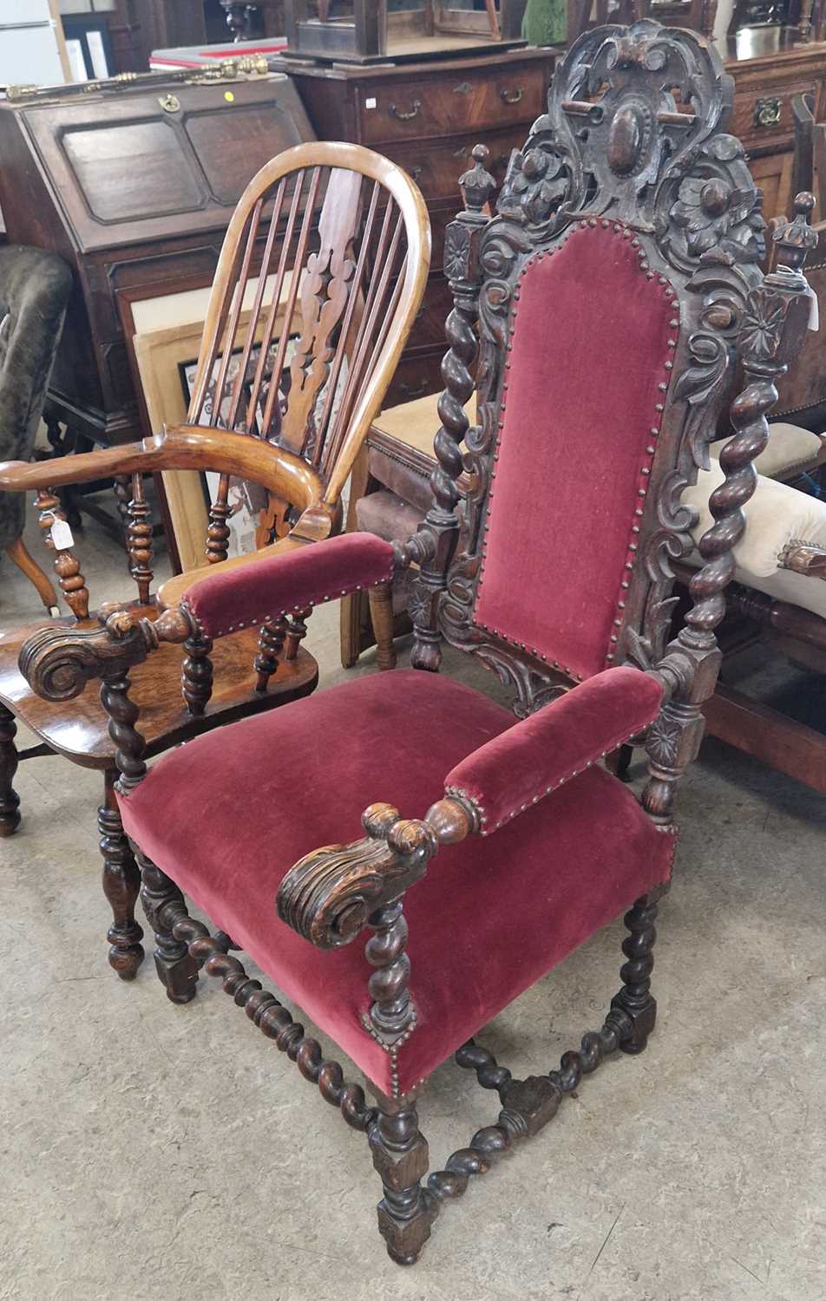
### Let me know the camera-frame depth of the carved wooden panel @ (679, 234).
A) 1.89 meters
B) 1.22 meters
A

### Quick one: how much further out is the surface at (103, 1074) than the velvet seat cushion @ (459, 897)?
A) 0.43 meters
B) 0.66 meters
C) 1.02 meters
A

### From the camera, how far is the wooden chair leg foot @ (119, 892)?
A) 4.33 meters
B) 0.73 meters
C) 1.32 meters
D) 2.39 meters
D

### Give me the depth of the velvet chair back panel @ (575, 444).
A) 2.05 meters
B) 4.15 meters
A

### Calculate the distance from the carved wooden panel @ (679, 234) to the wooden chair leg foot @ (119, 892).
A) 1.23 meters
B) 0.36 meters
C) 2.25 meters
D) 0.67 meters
A

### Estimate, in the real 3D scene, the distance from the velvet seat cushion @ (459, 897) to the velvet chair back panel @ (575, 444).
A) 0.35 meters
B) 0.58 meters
B

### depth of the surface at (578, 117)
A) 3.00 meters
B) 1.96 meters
B

